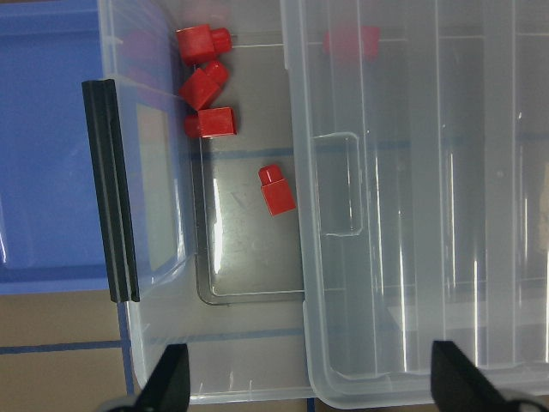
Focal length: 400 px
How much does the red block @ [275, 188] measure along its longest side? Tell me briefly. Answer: Approximately 5.8cm.
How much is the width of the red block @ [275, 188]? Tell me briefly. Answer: Something like 3.2cm.
